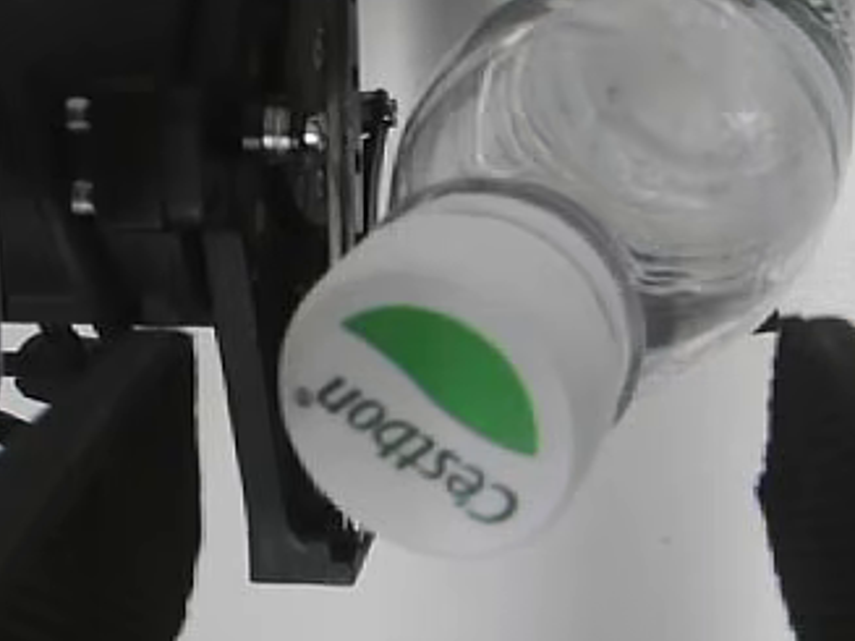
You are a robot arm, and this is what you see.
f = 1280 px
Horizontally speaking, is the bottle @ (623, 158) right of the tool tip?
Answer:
yep
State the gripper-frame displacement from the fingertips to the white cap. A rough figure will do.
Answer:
left 2 millimetres / up 7 millimetres / back 1 millimetre
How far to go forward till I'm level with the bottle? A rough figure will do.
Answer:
47 millimetres
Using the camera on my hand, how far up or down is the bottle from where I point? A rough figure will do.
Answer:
up 5 millimetres
